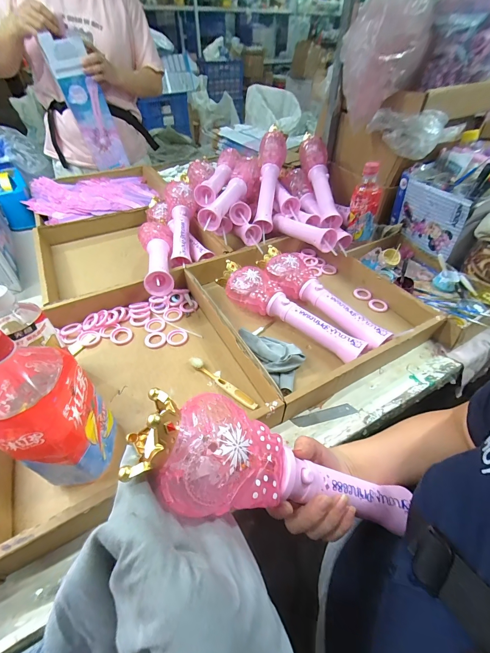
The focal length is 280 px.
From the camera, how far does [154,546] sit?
0.161 metres

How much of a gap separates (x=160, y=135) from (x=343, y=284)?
5.662ft

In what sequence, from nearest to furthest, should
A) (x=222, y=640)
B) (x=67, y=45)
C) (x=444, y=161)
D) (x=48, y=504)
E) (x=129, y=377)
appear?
(x=222, y=640), (x=48, y=504), (x=129, y=377), (x=444, y=161), (x=67, y=45)

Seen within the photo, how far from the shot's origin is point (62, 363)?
28.1 cm

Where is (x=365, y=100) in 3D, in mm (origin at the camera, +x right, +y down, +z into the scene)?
(243, -458, 573)

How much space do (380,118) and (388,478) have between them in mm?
669

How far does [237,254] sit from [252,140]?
78.7 centimetres

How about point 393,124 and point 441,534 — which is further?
point 393,124

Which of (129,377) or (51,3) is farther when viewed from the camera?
(51,3)

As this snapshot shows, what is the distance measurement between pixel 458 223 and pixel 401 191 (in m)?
0.147

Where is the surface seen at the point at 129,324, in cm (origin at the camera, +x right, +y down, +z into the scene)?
(-22.3, -0.5, 55.0)

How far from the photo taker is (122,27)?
2.873ft

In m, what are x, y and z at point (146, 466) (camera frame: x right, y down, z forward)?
(-0.070, 0.099, 0.201)

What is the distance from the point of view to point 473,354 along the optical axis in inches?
19.76

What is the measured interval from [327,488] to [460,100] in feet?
2.601

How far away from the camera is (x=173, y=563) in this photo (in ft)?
0.514

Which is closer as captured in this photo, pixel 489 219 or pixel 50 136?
pixel 489 219

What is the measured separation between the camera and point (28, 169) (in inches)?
40.36

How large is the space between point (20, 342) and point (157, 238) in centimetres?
37.2

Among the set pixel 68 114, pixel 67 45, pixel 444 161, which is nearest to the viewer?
pixel 444 161

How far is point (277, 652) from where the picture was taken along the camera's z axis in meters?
0.164

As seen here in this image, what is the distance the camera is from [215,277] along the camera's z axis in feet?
2.096

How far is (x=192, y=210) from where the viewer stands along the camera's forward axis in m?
0.727
